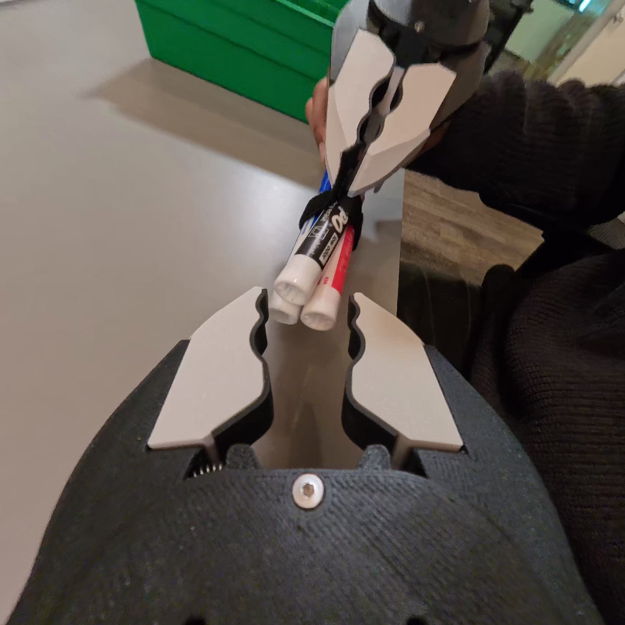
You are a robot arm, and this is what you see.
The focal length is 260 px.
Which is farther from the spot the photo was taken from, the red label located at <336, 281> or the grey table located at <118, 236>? the grey table
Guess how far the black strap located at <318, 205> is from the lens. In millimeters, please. ~153 mm
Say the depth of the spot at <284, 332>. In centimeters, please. ~20.4 cm
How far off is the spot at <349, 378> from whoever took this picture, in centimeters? ~7.9 cm
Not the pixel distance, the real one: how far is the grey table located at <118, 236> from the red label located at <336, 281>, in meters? ~0.181 m
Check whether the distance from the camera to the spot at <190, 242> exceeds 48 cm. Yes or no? no
